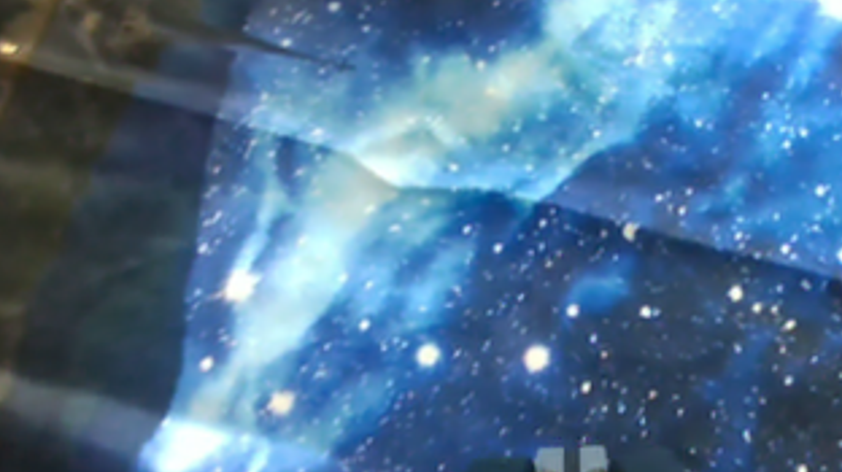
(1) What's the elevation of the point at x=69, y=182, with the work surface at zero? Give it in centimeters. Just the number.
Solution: 0.0
